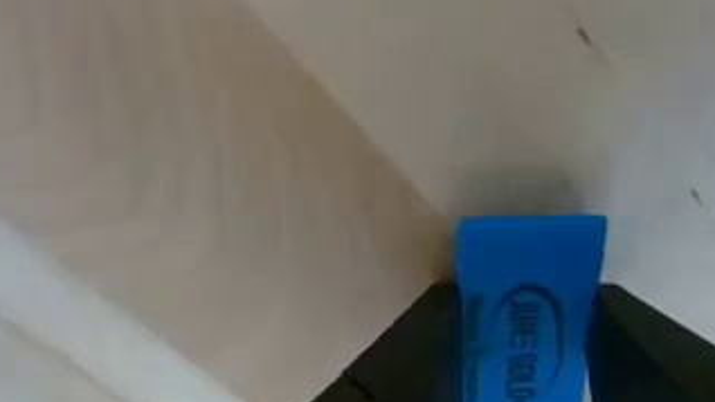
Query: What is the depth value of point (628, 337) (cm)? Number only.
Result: 8.3
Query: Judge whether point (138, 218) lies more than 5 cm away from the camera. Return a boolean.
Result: true
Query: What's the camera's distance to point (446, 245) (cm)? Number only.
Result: 10.3
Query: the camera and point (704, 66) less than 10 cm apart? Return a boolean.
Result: true
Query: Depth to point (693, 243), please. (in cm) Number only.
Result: 10.1
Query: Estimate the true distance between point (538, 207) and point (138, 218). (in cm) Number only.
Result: 5.4
